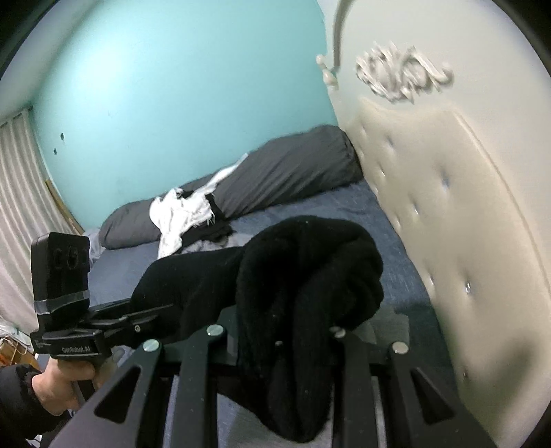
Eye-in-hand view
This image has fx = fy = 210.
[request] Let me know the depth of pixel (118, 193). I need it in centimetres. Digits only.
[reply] 133.9
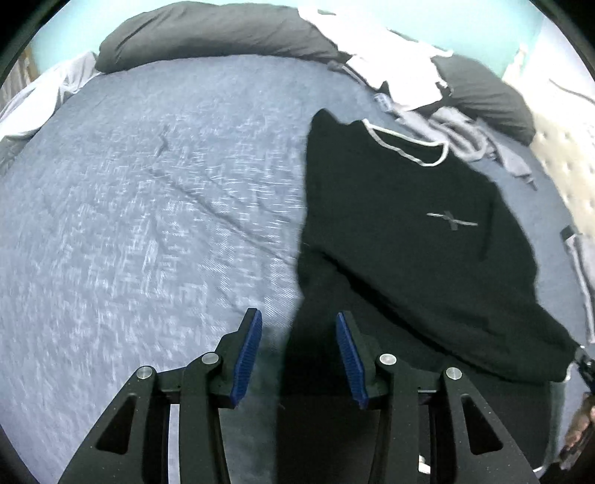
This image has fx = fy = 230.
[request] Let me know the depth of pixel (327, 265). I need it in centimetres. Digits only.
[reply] 18.9
